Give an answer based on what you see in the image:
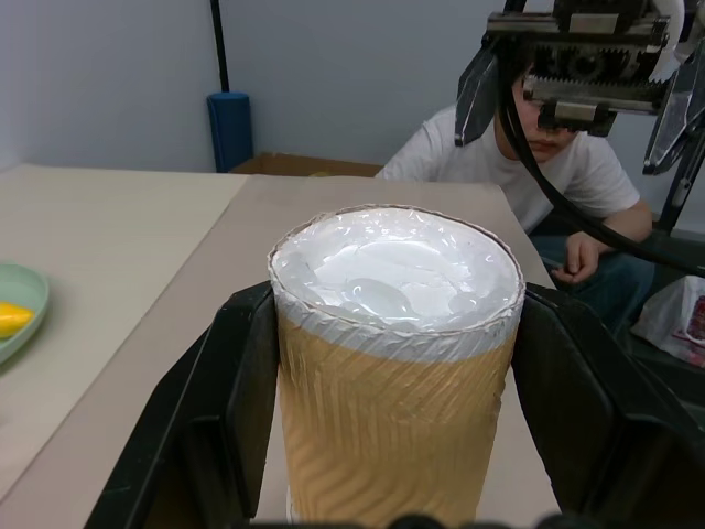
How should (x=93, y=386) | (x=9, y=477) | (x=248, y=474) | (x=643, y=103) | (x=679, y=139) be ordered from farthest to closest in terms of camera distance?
(x=93, y=386), (x=9, y=477), (x=643, y=103), (x=679, y=139), (x=248, y=474)

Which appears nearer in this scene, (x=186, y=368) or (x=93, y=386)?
(x=186, y=368)

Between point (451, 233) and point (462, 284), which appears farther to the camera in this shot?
point (451, 233)

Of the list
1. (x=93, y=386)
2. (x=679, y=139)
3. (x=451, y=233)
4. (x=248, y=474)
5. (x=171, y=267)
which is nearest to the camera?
(x=248, y=474)

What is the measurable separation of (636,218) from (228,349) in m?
1.035

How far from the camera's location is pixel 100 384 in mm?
317

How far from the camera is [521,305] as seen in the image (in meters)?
0.081

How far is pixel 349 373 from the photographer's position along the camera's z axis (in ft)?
0.241

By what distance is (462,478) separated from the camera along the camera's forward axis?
88 millimetres

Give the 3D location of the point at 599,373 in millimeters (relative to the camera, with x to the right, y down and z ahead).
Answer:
(36, 16, 62)

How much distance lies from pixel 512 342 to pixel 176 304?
0.374 meters

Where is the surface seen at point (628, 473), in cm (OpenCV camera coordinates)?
(4.0, 3.0, 6.2)

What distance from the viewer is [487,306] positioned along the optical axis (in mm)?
76

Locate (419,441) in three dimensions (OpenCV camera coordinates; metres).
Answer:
(0.012, 0.032, 0.079)

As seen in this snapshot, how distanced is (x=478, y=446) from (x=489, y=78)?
15.0cm

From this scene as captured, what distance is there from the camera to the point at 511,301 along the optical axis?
0.258 feet

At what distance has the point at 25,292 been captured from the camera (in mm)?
390

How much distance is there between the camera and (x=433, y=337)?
69 mm

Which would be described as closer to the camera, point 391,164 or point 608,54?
point 608,54

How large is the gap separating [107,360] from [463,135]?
31.5cm

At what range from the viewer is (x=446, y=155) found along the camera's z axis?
2.819ft

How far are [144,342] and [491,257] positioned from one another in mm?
340

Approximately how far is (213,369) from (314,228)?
0.046 m
